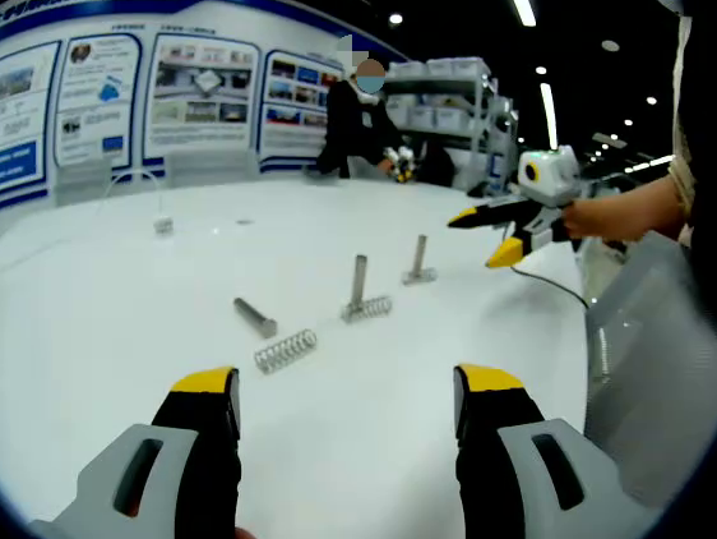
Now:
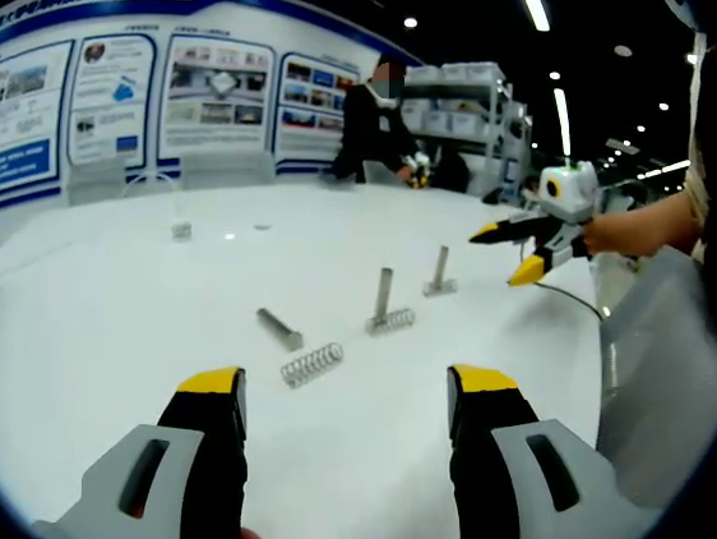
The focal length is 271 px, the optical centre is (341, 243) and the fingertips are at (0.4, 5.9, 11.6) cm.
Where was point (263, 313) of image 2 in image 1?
[239, 302]
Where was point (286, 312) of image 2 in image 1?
[262, 301]
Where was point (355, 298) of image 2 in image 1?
[331, 287]
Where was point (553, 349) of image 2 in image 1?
[536, 334]
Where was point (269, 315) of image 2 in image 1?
[244, 304]
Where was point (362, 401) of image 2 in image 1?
[337, 387]
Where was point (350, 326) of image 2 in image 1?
[325, 313]
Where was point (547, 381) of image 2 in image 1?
[532, 365]
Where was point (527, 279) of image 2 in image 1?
[506, 261]
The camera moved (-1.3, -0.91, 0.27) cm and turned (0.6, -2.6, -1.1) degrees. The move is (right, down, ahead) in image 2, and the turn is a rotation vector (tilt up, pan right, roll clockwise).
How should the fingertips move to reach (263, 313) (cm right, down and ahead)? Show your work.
Match in image 1: (239, 302)
Lens distortion: too large to triangulate
Depth by eye ≈ 24.1 cm
Right of the camera ≈ -7.3 cm
Down from the camera ≈ 6.6 cm
From the fingertips = (right, down, depth) − fingertips = (-7.3, 6.6, 24.1) − (0.4, 5.9, 11.6) = (-7.7, 0.7, 12.5) cm
Between the fingers? no
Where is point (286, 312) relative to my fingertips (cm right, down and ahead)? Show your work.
Match in image 1: (262, 301)
Lens distortion: too large to triangulate
Depth by eye ≈ 26.8 cm
Right of the camera ≈ -5.7 cm
Down from the camera ≈ 7.1 cm
From the fingertips = (right, down, depth) − fingertips = (-5.7, 7.1, 26.8) − (0.4, 5.9, 11.6) = (-6.1, 1.2, 15.2) cm
Between the fingers? no
